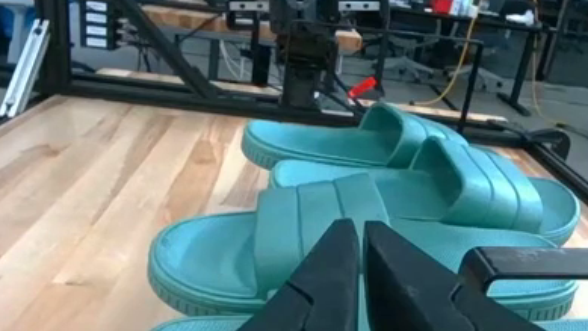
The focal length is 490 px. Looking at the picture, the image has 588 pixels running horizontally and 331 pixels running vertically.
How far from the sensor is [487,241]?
0.337 meters

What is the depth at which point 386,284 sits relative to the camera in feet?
0.266

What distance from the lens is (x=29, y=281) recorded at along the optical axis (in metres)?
0.357

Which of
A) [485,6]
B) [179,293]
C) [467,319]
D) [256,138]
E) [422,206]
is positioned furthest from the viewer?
[485,6]

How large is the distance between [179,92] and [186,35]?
1.041 m

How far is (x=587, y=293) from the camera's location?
1.360 ft

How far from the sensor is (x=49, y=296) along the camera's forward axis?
34.5cm

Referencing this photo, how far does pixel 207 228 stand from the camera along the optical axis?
32.3cm

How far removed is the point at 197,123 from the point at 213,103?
57mm

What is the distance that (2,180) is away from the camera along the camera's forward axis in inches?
19.15

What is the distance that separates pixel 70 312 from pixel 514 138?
2.203 ft

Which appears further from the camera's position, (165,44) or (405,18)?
(405,18)

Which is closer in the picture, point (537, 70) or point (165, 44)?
point (165, 44)

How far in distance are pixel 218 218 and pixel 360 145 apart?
0.638 ft

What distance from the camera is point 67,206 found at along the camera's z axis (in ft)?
1.496

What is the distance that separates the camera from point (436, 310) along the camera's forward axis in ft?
0.217

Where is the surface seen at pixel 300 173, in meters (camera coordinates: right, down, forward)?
(0.005, 0.006, 0.395)

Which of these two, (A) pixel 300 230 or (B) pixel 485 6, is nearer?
(A) pixel 300 230

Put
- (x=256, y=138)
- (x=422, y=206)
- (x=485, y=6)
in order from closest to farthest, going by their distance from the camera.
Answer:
1. (x=422, y=206)
2. (x=256, y=138)
3. (x=485, y=6)

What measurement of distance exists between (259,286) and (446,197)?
0.579 ft

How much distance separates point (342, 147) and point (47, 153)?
324 millimetres

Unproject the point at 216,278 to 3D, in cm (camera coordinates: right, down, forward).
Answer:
(-4.2, 6.3, 27.8)

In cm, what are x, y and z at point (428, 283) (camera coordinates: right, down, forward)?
(2.0, 1.8, 7.4)
